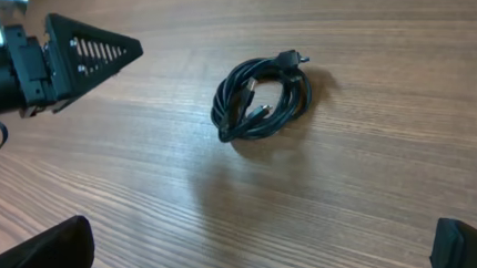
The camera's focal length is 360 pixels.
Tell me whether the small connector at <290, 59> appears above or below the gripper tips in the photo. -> Above.
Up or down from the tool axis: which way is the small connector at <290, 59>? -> Down.
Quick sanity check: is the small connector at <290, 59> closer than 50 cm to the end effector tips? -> Yep.
